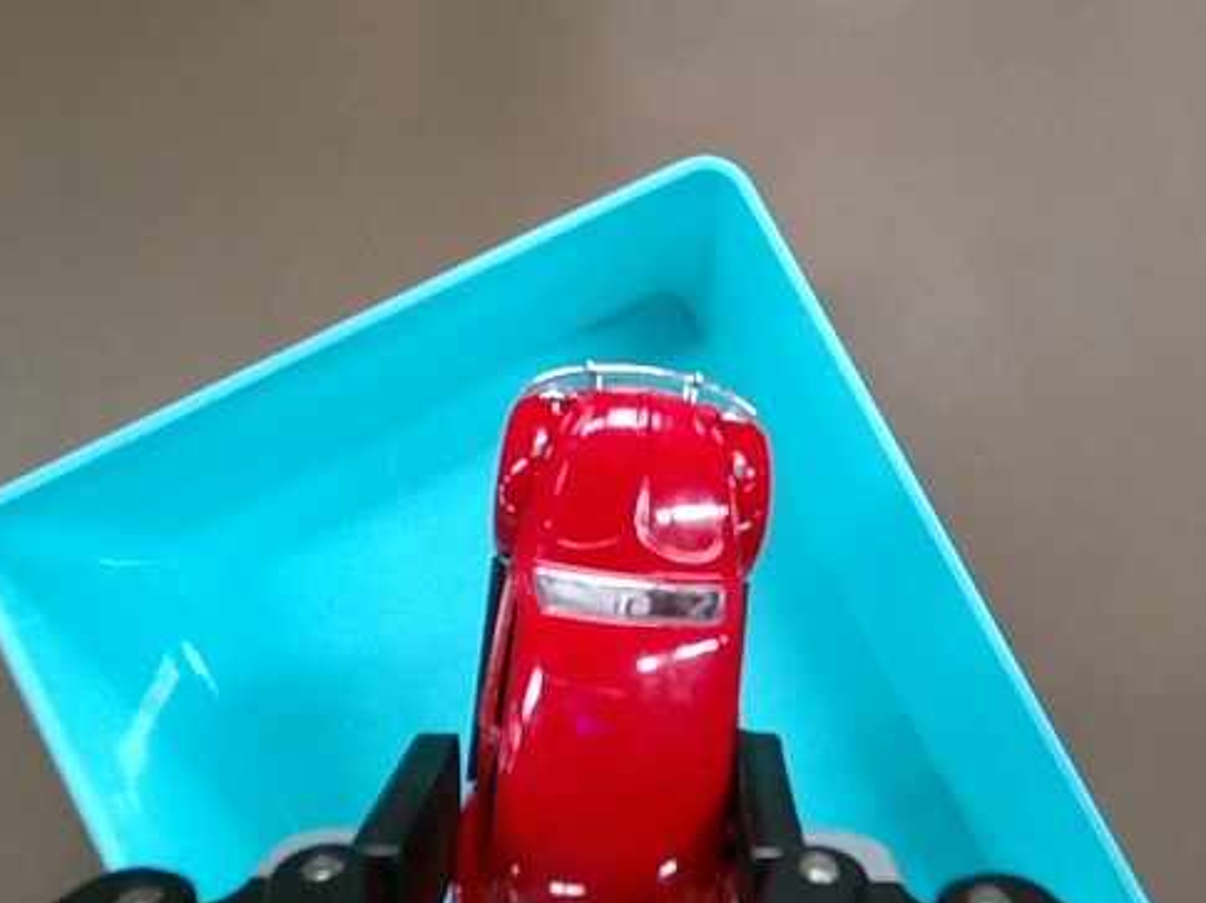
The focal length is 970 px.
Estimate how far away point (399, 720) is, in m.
0.35
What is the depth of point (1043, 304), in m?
0.40
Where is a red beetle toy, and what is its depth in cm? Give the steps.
Location: (593, 896)
Endpoints: (480, 685), (737, 708)
Apparent span = √((737 - 480)² + (708 - 685)²) = 258 px
Physical span ≈ 3.8 cm
Depth = focal length × physical span / apparent span = 970 × 3.8 / 258 = 14.3 cm
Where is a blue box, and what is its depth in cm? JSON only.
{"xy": [234, 595], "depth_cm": 35.1}
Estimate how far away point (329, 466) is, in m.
0.36
